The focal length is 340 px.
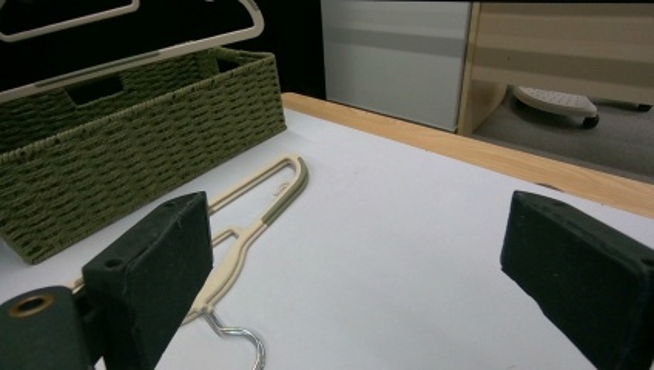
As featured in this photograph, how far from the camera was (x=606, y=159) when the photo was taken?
1368 mm

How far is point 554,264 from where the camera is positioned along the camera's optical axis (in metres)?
0.077

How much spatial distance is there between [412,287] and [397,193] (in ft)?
0.429

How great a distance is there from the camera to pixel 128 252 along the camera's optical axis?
0.064 m

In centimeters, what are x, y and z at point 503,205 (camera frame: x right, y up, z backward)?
(18.9, -2.3, -35.7)

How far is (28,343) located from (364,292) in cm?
26.5

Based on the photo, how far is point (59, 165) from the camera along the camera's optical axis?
1.134 ft

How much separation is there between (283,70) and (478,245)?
130.4cm

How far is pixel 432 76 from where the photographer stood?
4.863 feet

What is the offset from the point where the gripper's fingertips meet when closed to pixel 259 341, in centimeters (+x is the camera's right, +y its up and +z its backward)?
(-6.1, -11.7, -15.1)

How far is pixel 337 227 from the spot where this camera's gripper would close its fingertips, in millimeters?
250

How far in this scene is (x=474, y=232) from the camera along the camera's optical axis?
1.089 ft

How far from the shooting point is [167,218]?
7.7 cm

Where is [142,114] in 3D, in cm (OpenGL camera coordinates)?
(-21.4, 8.1, -38.9)

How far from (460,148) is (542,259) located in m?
0.439

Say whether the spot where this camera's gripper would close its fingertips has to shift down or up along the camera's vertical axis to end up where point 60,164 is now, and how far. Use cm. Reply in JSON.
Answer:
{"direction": "up", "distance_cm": 2.8}

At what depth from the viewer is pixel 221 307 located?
0.964ft

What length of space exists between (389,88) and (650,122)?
3.986ft

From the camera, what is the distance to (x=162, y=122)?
409 millimetres

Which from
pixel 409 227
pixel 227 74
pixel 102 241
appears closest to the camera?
pixel 409 227

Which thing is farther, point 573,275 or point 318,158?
point 318,158

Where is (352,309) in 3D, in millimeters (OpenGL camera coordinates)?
(22, -104, -279)

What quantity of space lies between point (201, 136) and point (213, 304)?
0.791 feet

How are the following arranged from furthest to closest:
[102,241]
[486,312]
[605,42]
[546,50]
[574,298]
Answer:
[546,50] > [605,42] > [102,241] > [486,312] > [574,298]

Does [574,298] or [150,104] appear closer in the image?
[574,298]

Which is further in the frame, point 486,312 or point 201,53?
point 201,53

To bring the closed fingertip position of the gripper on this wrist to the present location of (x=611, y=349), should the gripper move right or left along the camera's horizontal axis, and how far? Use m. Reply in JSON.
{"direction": "right", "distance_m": 0.046}
